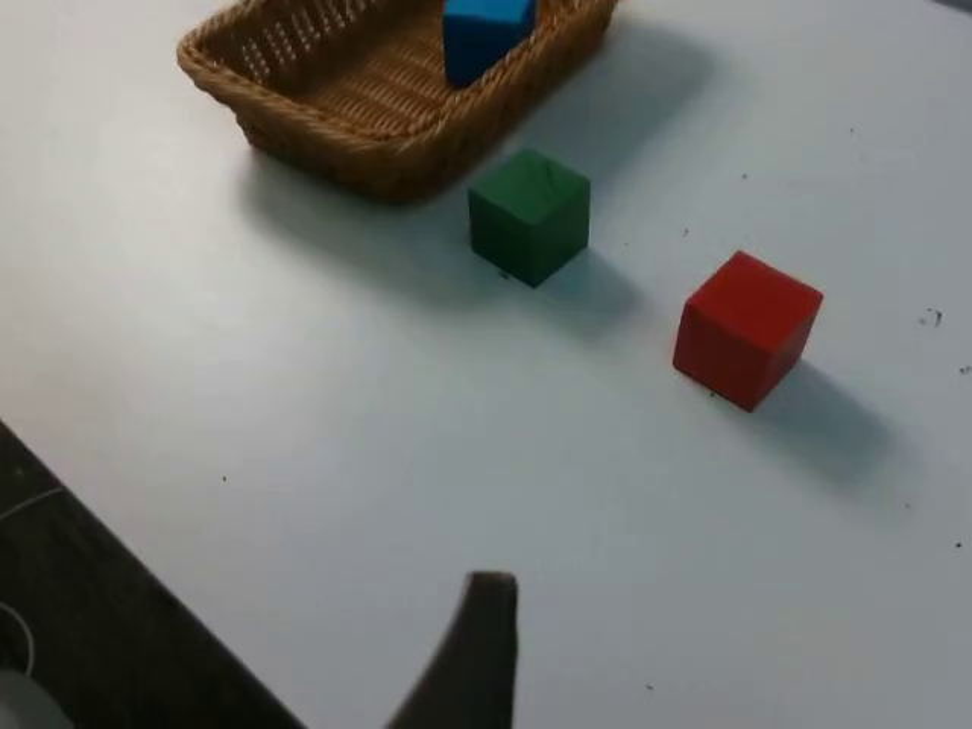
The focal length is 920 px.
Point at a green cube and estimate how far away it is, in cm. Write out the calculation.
Pixel: (532, 204)
Edges: (501, 268), (556, 163)
Apparent size = sqrt((556 - 501)^2 + (268 - 163)^2) = 119 px
True size: about 6.6 cm
Depth = focal length * true size / apparent size = 920 * 6.6 / 119 = 51.0 cm
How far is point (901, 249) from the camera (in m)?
0.543
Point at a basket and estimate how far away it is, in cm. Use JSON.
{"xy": [336, 87], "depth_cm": 64.5}
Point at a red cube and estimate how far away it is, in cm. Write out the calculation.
Pixel: (744, 330)
Edges: (712, 389), (774, 268)
Apparent size = sqrt((774 - 712)^2 + (389 - 268)^2) = 136 px
True size: about 6.7 cm
Depth = focal length * true size / apparent size = 920 * 6.7 / 136 = 45.3 cm
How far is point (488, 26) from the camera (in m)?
0.591
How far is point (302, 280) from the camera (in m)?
0.542
